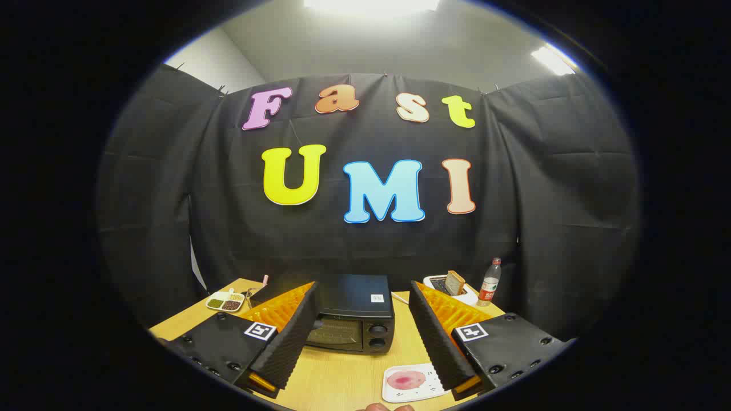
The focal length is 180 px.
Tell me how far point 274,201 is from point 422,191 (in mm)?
626

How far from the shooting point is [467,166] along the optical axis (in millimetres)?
779

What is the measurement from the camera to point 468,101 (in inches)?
31.69

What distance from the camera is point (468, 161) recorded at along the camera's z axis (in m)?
0.78

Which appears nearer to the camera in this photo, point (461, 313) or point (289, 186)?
point (461, 313)

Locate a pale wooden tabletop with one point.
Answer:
(343, 379)

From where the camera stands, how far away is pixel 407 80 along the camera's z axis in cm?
78.1

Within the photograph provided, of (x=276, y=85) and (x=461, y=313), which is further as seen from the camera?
(x=276, y=85)

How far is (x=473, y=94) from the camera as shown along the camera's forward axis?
2.677ft

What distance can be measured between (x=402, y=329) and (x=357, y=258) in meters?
0.38

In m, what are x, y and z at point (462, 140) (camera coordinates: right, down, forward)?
(0.462, -0.399, 0.785)

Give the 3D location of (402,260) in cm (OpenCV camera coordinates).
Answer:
(13.3, 25.1, 74.4)

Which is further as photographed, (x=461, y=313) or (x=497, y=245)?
(x=497, y=245)

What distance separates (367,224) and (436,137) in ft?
1.85

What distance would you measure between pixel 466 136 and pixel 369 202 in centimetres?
64.3

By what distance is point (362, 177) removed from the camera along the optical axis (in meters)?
0.74

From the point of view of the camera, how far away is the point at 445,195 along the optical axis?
0.77 metres

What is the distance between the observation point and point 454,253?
0.77 metres
